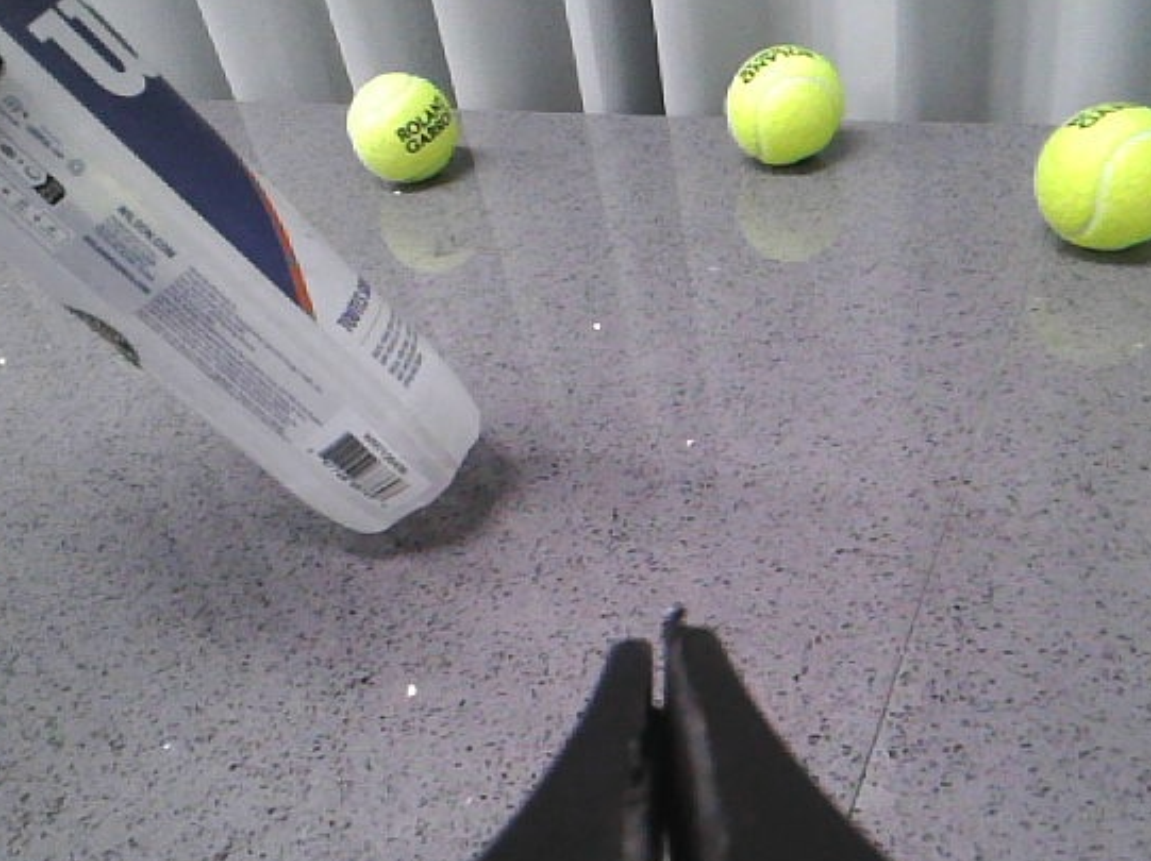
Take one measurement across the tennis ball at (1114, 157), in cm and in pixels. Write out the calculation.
Real size ~ 6.4 cm
Opposite edges: (1114, 103), (1114, 249)
Size in the image = 249 - 103 = 146 px
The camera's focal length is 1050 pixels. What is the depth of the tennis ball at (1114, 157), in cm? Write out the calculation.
Distance = focal length * real size / size in the image = 1050 * 6.4 / 146 = 46.0 cm
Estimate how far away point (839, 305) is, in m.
0.493
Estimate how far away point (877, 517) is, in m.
0.375
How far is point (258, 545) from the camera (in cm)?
41.2
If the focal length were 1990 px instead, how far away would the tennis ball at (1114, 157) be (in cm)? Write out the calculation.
Distance = focal length * real size / size in the image = 1990 * 6.4 / 146 = 87.2 cm
